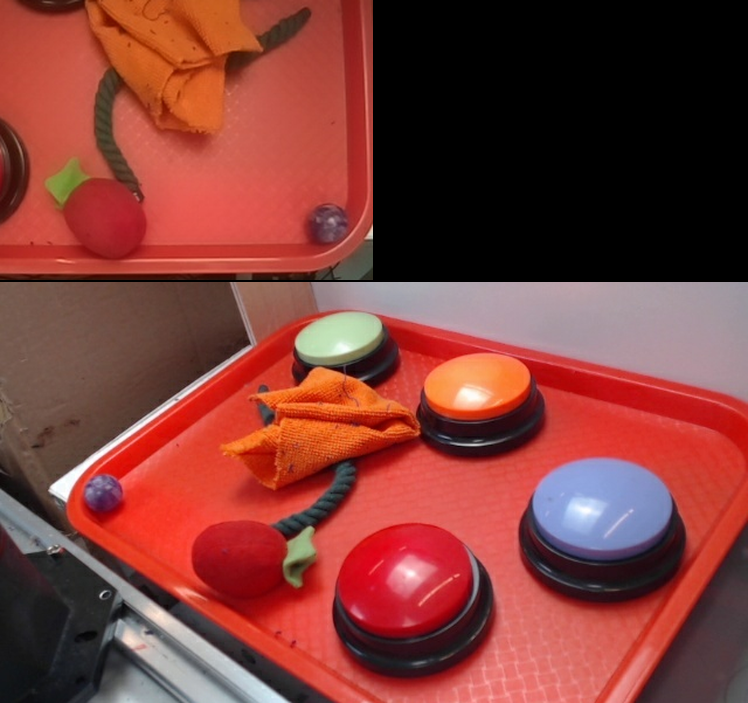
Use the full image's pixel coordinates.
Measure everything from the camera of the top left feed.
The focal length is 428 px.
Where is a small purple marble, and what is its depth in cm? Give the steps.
Location: (328, 222)
Edges: (307, 224), (347, 224)
Size in pixels = 347 - 307 = 40 px
Real size ≈ 2.7 cm
Distance from the camera = focal length · real size / size in pixels = 428 · 2.7 / 40 = 28.9 cm
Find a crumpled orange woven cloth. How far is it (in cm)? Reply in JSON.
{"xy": [174, 40], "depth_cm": 26.6}
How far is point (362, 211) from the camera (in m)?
0.289
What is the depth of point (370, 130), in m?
0.290
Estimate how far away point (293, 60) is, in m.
0.302
